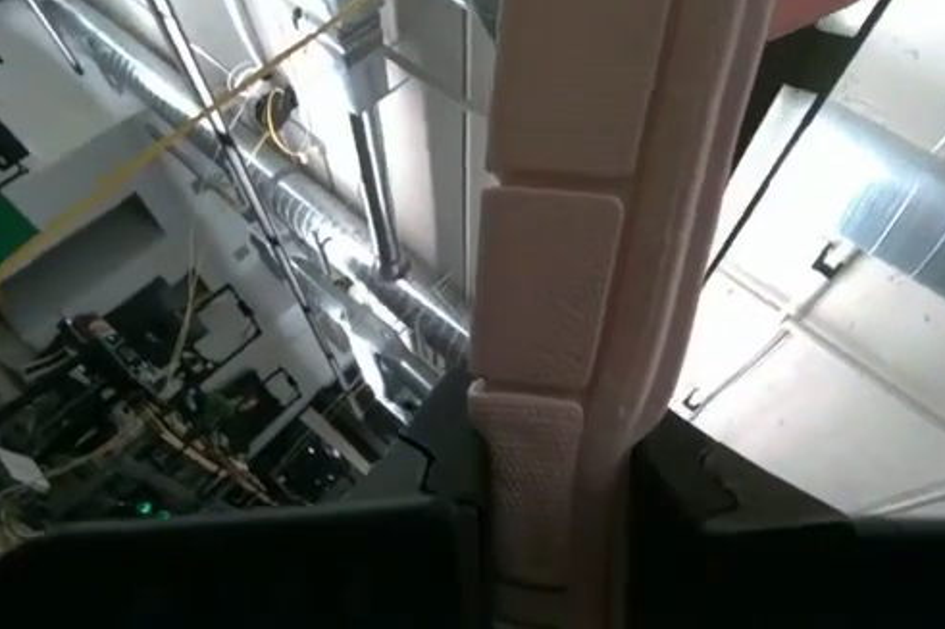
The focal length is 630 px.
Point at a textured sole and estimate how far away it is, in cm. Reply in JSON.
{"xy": [634, 25], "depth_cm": 7.0}
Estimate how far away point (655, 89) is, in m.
0.071
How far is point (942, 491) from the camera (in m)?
2.864
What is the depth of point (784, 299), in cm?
276.6
